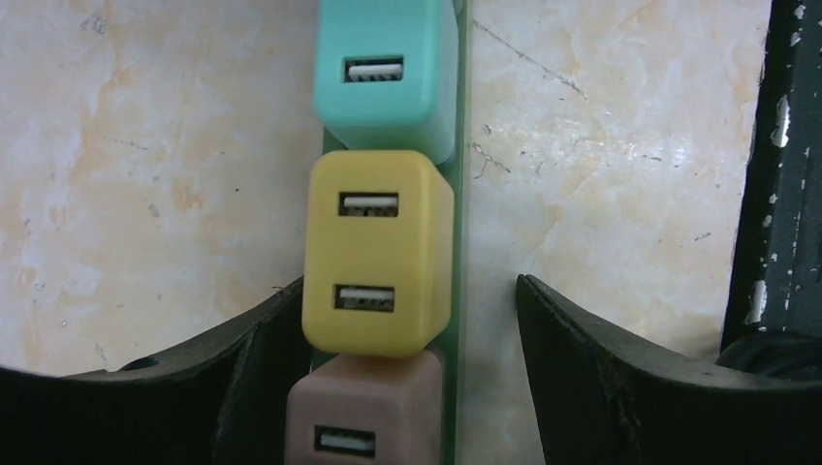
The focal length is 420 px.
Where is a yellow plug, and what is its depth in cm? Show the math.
Pixel: (381, 198)
Endpoints: (375, 355), (382, 151)
Apparent size = √((382 - 375)² + (355 - 151)²) = 204 px
Real size ≈ 3.9 cm
Depth = focal length × real size / apparent size = 420 × 3.9 / 204 = 8.0 cm
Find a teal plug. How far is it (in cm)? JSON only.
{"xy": [386, 39], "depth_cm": 8.3}
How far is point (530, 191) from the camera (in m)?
0.155
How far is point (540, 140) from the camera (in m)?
0.156
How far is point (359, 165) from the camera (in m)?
0.082
